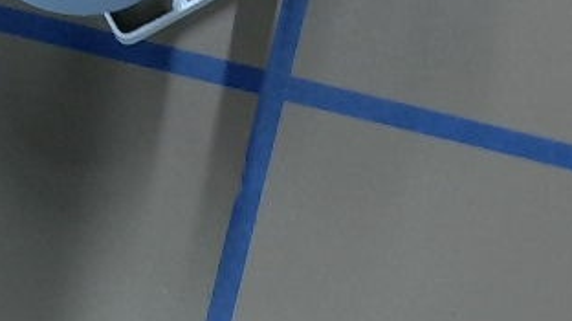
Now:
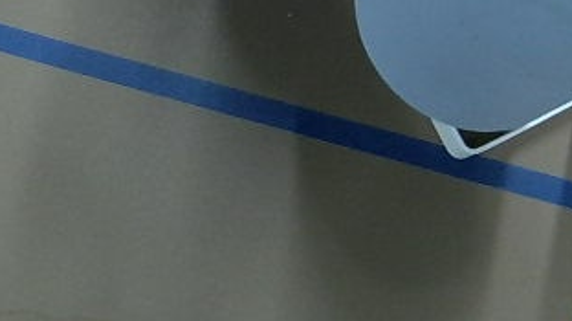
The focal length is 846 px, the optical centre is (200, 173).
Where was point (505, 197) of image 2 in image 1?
[171, 79]
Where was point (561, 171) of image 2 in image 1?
[225, 53]
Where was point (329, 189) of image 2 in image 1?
[2, 77]
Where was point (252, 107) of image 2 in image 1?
out of view
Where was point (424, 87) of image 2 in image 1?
out of view
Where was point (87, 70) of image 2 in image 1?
out of view
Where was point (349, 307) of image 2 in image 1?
[23, 186]
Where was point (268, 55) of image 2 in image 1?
out of view
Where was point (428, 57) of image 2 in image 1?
out of view
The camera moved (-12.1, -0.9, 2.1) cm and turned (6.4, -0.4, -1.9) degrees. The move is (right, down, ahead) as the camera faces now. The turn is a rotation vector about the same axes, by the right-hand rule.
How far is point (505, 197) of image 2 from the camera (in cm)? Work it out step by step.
Same point in image 1: (171, 79)
Lens distortion: small
Corrected for the turn = (171, 79) rotated by (-6.4, 0.4, 1.9) degrees = (179, 173)
Parallax in x = 179 − 505 = -326 px
Pixels from centre = 179 − 200 = -21 px
Depth = (focal length × move right − pixels from centre × move ahead) / parallax = (846 × (-12.1) − (-21) × 2.1) / (-326) = (-10236.6 − (-44.1)) / (-326) = -10192.5 / (-326) = 31.3 cm
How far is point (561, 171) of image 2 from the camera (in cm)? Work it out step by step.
Same point in image 1: (225, 53)
Lens distortion: small
Corrected for the turn = (225, 53) rotated by (-6.4, 0.4, 1.9) degrees = (233, 149)
Parallax in x = 233 − 561 = -328 px
Pixels from centre = 233 − 200 = 33 px
Depth = (focal length × move right − pixels from centre × move ahead) / parallax = (846 × (-12.1) − 33 × 2.1) / (-328) = (-10236.6 − 69.3) / (-328) = -10305.9 / (-328) = 31.4 cm
